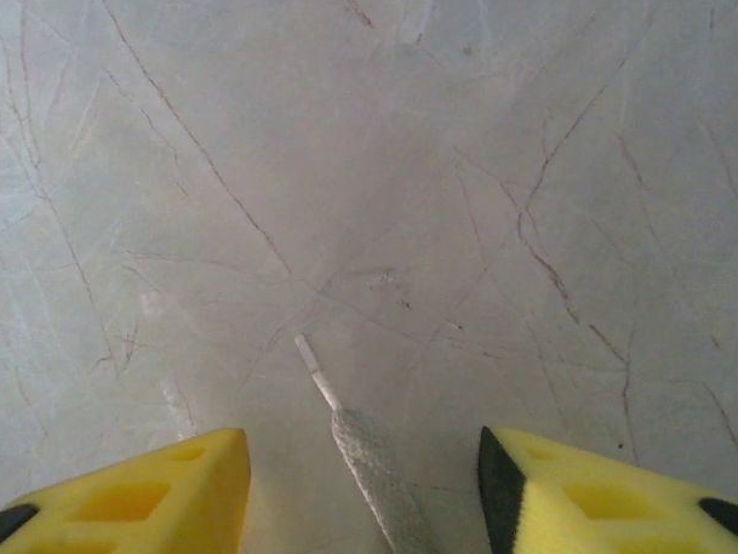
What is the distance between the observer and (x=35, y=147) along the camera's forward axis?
11.2 cm

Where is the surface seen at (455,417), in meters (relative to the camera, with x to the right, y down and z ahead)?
(0.017, 0.028, 0.096)

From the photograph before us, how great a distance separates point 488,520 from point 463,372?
0.090ft

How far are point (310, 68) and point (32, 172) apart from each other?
0.071 metres

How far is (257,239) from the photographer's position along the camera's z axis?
104 mm

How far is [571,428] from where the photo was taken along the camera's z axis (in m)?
0.094

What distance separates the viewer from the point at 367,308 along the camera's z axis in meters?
0.100

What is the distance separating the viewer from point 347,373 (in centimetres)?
9.9

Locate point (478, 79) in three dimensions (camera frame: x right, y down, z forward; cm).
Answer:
(2.4, -4.3, 10.5)

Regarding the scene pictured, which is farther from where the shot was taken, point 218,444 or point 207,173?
point 207,173

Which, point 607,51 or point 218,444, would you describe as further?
point 607,51

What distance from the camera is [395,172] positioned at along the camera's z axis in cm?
10.4

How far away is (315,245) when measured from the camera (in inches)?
4.05

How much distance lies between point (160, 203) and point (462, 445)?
84mm

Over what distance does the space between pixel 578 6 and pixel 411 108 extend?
4.3 cm

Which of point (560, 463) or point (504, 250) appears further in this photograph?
point (504, 250)

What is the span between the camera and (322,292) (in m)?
0.102

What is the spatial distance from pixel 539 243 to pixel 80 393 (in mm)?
104

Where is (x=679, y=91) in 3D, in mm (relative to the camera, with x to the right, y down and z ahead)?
(65, -39, 101)

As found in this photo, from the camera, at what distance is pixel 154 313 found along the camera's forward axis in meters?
0.104

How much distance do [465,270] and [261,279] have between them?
0.143 feet
